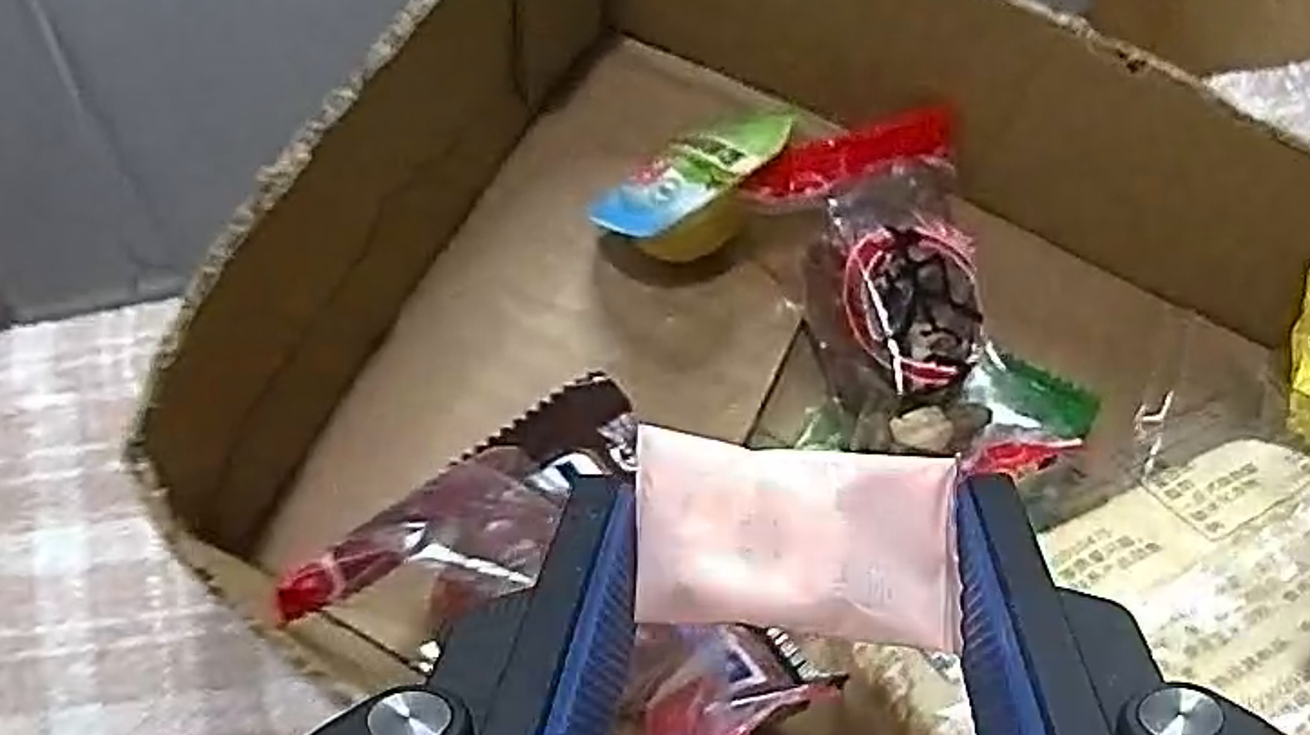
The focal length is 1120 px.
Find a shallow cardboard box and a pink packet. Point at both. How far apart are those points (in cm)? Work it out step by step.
Shallow cardboard box: at (408, 279), depth: about 22.6 cm
Pink packet: at (810, 540), depth: about 11.8 cm
Difference across the image: about 8.6 cm
Depth difference = 22.6 - 11.8 = 10.8 cm
Distance = sqrt(difference across the image^2 + depth difference^2) = sqrt(8.6^2 + 10.8^2) = 13.8 cm
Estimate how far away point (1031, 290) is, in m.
0.26
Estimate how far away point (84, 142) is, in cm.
67.1
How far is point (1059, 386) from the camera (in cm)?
24.0
